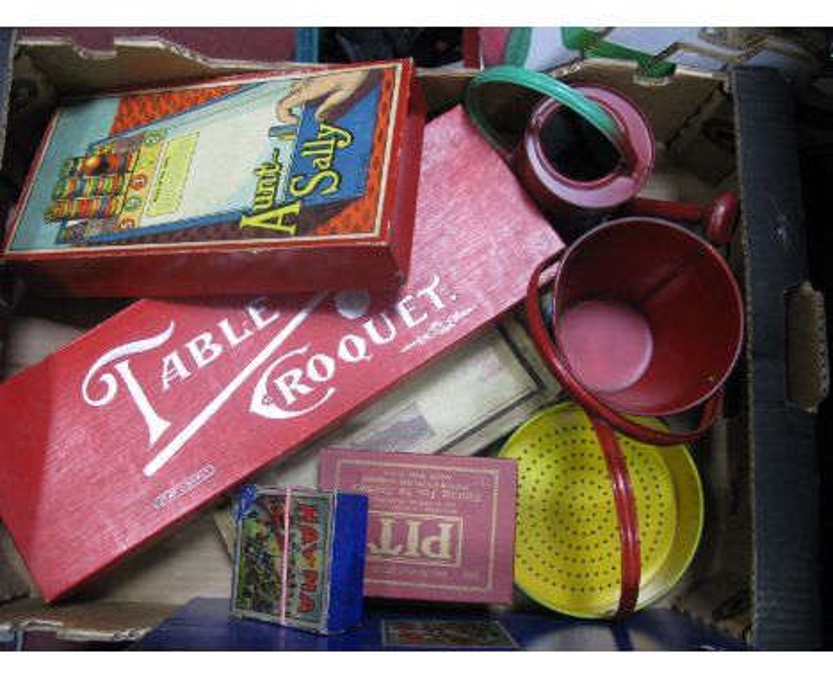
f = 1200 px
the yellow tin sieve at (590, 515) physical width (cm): 14.6
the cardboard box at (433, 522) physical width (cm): 14.4
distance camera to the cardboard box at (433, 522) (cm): 77.2
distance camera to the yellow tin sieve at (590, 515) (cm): 82.5
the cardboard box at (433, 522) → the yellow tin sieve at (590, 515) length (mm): 121
